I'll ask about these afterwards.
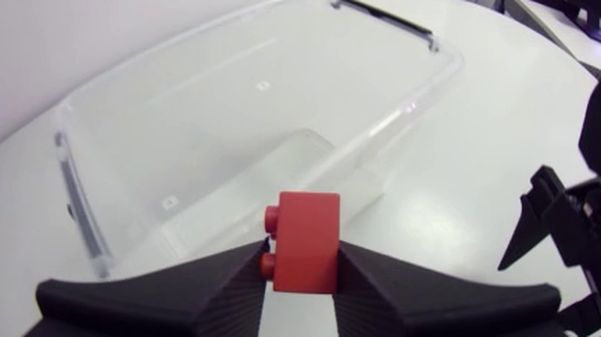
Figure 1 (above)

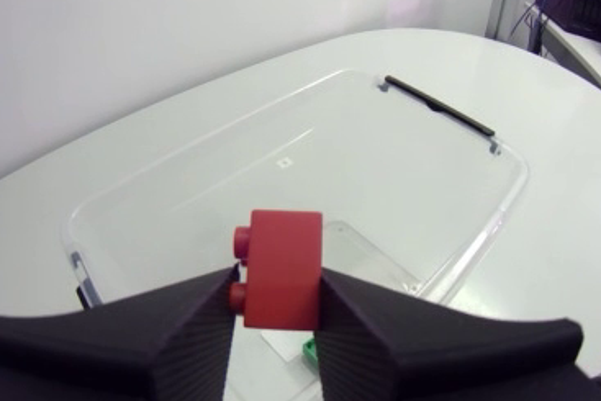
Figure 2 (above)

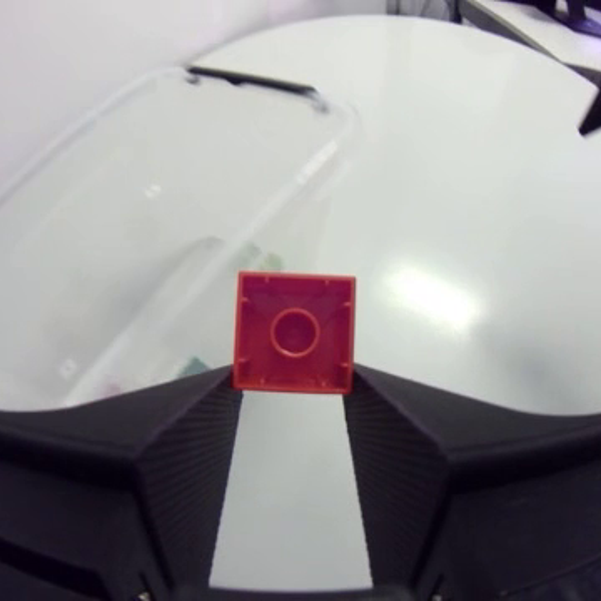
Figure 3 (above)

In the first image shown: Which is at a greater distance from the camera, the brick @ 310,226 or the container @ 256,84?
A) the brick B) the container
B
